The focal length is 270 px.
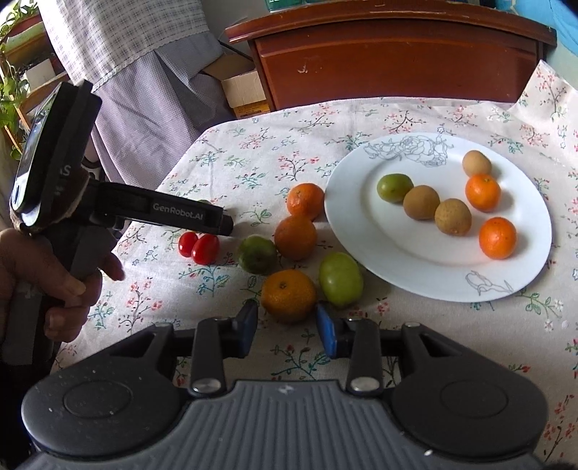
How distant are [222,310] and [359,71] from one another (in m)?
0.353

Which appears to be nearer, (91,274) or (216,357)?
(216,357)

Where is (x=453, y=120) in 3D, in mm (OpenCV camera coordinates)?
(225, -164, 281)

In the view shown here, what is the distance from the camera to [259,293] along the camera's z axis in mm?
193

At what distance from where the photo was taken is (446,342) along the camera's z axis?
0.069 meters

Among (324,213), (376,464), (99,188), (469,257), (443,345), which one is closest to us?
(376,464)

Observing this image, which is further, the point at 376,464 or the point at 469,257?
the point at 469,257

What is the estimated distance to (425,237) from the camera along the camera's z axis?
7.04 inches

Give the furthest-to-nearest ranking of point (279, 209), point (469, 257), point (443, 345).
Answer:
point (279, 209)
point (469, 257)
point (443, 345)

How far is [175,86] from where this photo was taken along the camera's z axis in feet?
1.521

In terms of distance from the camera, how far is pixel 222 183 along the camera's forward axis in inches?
12.22

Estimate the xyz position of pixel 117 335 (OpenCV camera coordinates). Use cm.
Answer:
(-14.7, 8.1, 19.4)

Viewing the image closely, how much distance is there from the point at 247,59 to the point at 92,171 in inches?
22.64

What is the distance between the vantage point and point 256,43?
0.319 metres

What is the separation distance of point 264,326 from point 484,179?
8.01 inches

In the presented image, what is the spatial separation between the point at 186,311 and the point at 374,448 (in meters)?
0.185

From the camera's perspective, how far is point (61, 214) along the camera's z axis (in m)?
0.111

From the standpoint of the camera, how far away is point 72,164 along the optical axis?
0.112 metres

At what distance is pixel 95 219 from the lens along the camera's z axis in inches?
5.33

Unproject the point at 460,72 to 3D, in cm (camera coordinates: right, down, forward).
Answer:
(24.5, -23.8, 26.0)

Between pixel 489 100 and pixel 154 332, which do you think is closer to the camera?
pixel 154 332

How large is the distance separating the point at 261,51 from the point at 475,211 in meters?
0.355

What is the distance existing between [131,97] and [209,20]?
0.402m
